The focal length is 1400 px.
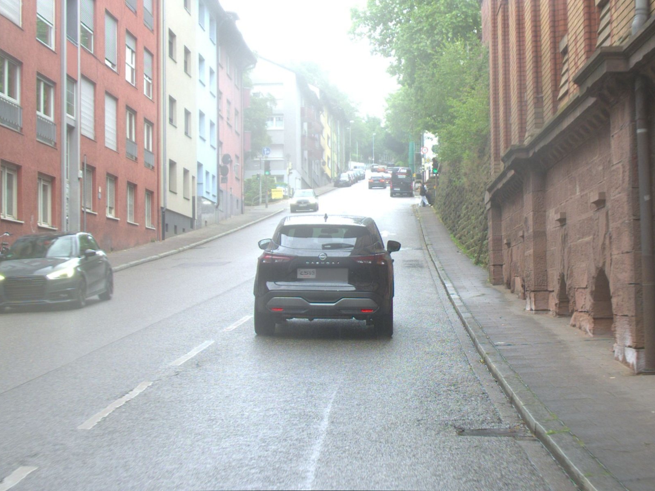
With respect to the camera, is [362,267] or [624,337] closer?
[624,337]

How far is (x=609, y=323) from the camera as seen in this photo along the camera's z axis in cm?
1663

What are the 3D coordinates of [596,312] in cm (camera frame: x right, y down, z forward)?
(333, 83, 1744)

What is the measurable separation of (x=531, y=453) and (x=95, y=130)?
3534 cm

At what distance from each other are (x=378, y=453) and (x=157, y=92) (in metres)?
45.7

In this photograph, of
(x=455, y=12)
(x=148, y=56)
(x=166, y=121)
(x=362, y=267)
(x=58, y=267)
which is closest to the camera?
(x=362, y=267)

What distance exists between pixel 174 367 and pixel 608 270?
516 centimetres

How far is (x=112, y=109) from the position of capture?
4600 cm

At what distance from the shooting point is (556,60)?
68.2 feet

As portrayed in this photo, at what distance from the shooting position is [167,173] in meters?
56.0

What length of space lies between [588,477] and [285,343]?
933cm

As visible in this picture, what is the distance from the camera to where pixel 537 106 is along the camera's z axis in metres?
25.0

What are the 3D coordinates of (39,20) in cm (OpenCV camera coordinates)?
(-767, -595, 3720)

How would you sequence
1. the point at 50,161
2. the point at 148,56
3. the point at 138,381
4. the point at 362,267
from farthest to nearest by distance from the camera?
the point at 148,56, the point at 50,161, the point at 362,267, the point at 138,381

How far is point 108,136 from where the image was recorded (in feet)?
150

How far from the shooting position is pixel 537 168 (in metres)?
21.2

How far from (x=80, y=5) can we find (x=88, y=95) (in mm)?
2746

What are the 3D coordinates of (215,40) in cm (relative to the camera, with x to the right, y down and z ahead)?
(-552, -1004, 6885)

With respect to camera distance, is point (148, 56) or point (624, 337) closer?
point (624, 337)

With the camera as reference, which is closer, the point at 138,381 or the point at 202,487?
the point at 202,487

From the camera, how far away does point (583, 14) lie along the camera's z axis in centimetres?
1801

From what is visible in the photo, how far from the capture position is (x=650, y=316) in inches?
509

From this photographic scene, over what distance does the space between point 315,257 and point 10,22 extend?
63.2ft
